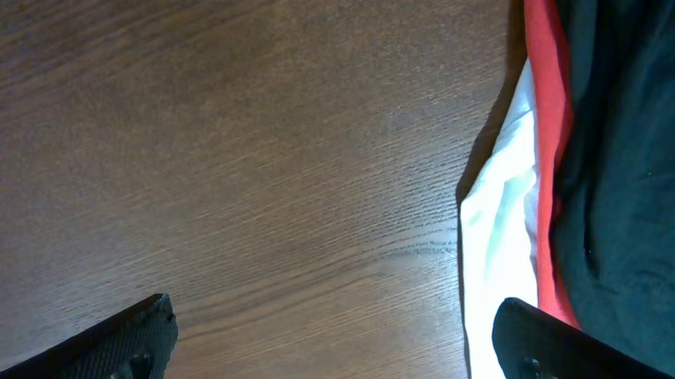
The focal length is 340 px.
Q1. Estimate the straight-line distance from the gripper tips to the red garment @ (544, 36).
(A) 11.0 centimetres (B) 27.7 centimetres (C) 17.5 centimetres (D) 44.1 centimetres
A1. C

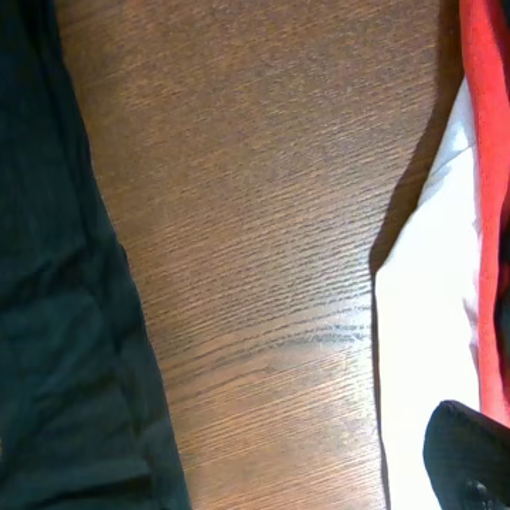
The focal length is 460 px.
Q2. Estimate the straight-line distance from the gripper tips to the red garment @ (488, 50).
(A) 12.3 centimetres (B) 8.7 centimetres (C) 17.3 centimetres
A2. C

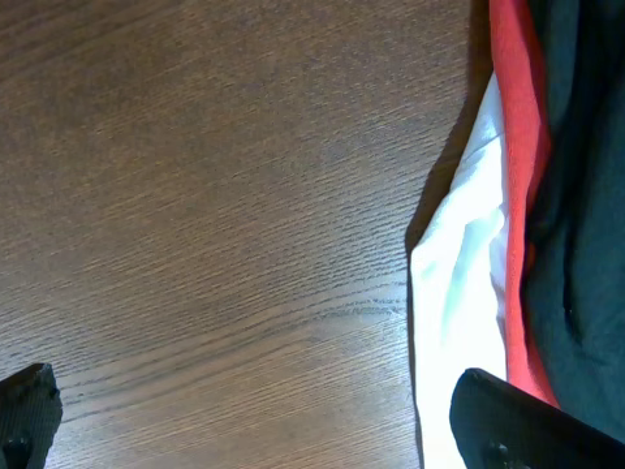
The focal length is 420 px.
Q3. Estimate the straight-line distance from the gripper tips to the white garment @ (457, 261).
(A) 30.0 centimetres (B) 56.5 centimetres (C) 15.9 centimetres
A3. C

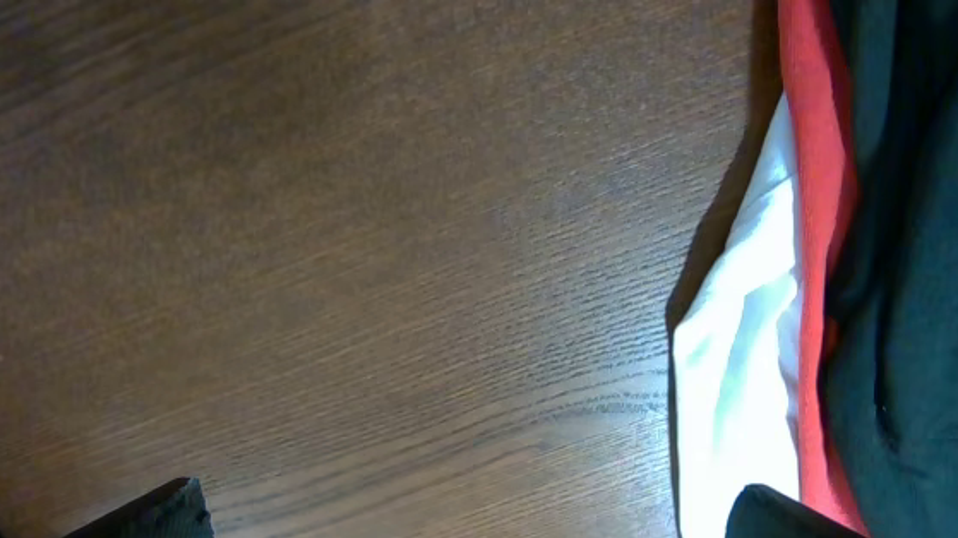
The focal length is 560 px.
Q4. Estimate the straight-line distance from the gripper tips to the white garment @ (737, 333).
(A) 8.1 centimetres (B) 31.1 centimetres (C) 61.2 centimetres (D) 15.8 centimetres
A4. D

